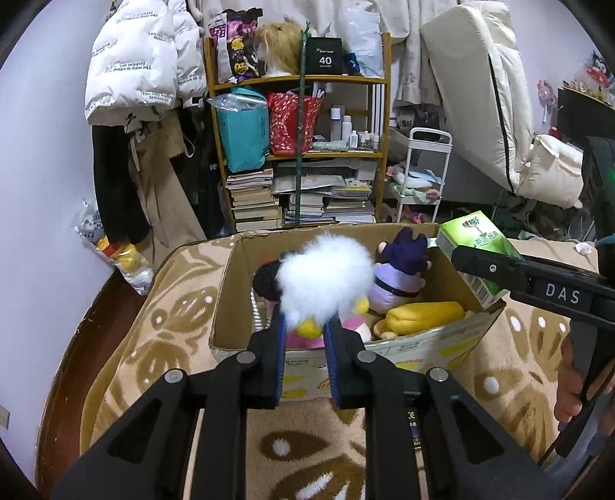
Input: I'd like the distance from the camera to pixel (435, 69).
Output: 0.721 m
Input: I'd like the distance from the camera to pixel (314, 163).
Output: 0.950 m
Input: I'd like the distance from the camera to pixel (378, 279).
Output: 0.255 m
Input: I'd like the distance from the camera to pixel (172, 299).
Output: 0.335 m
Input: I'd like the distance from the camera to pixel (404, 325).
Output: 0.209 m
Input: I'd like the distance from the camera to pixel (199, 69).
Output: 0.559 m
